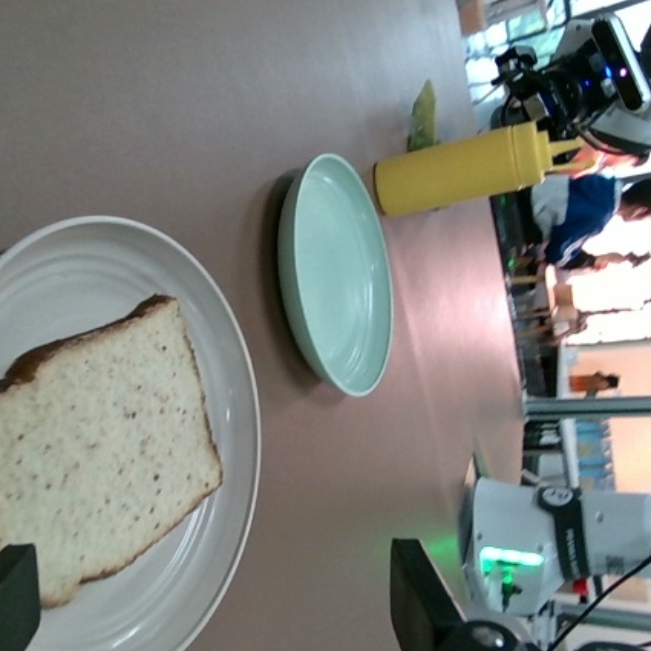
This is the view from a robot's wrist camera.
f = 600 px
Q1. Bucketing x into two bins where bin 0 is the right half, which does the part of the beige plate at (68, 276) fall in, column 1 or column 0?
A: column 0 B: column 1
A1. B

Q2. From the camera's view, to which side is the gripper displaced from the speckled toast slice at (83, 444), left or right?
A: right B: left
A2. A

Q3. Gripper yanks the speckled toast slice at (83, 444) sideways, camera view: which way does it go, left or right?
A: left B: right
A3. B

